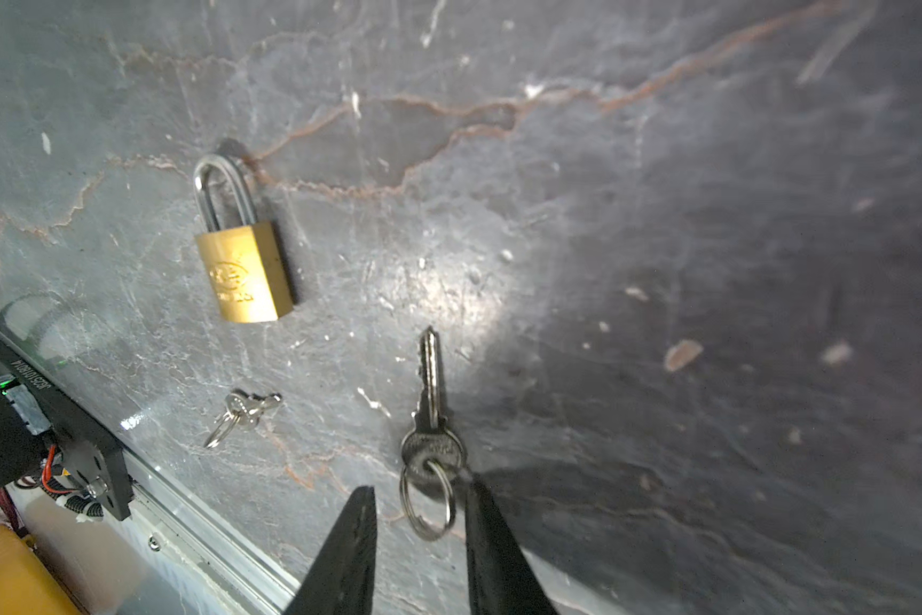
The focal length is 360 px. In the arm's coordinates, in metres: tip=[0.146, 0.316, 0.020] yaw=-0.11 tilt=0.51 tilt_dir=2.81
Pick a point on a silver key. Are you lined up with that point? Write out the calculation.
Silver key: at (244, 406)
Spot straight below the gripper: (433, 487)
Gap right in the picture ≈ -0.078 m
Gap up in the picture ≈ 0.001 m
Picture right, in the arm's axes = (cos(yaw), sin(yaw)) = (cos(-0.11), sin(-0.11)) = (0.994, -0.110)
Picture up, in the arm's axes = (-sin(yaw), cos(yaw)) = (0.110, 0.994)
Move = gap right × picture right + gap up × picture up = -0.078 × (0.994, -0.110) + 0.001 × (0.110, 0.994) = (-0.077, 0.010) m
Target = tip + move = (0.146, 0.316) + (-0.077, 0.010) = (0.069, 0.326) m
Length of the move = √((-0.077)² + 0.010²) = 0.078 m
Lined up (within 0.02 m)? 0.078 ≥ 0.02, so no
